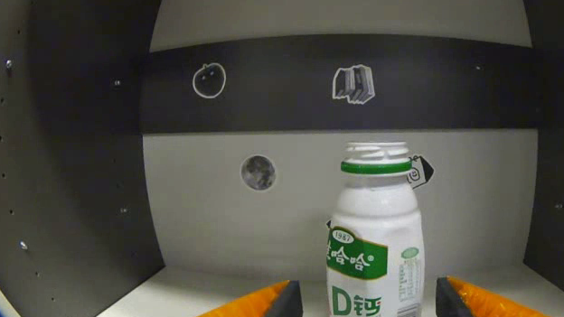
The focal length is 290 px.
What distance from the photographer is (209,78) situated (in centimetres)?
33.0

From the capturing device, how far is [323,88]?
0.301m

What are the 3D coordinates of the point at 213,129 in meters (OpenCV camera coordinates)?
(-0.082, -0.037, 0.334)

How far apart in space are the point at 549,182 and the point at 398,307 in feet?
0.868

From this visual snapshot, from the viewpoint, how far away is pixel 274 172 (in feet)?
1.067

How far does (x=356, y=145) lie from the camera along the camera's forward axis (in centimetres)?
14.7

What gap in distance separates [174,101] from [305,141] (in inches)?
6.93

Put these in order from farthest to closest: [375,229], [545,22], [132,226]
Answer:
[132,226], [545,22], [375,229]

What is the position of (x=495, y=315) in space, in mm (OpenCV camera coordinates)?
(85, 83, 83)

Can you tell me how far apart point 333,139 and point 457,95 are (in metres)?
0.151

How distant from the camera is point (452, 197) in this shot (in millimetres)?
283

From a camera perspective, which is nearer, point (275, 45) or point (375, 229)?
point (375, 229)

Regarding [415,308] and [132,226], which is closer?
[415,308]

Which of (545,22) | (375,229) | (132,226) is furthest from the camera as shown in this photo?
(132,226)

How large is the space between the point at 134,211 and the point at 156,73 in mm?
199

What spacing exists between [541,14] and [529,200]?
0.276m

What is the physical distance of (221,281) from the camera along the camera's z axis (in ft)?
1.159

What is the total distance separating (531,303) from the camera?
0.185m

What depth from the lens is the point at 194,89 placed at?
1.100 ft

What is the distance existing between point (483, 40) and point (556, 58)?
95 mm

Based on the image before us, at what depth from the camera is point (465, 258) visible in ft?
0.947

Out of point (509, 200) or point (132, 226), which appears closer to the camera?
point (509, 200)

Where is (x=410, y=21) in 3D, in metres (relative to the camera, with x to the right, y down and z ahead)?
(0.137, -0.181, 0.271)
